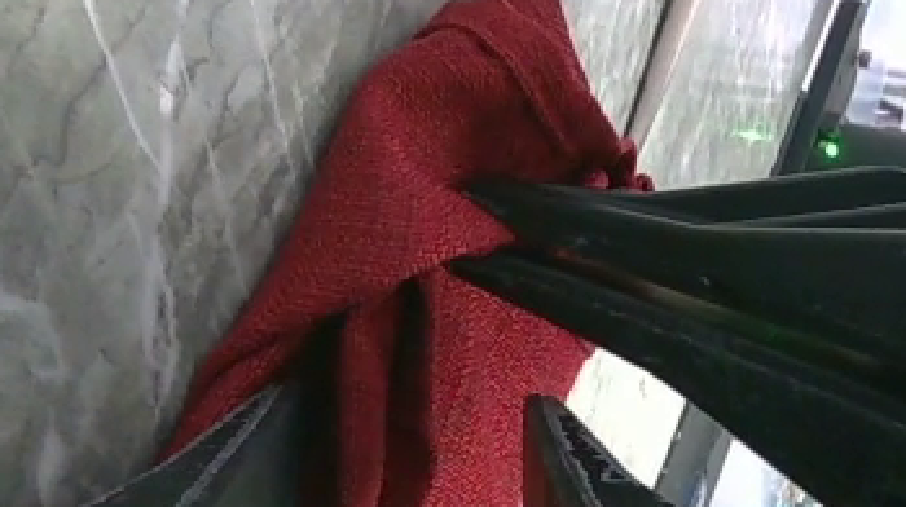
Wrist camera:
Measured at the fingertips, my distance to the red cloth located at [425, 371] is 0.6 inches.
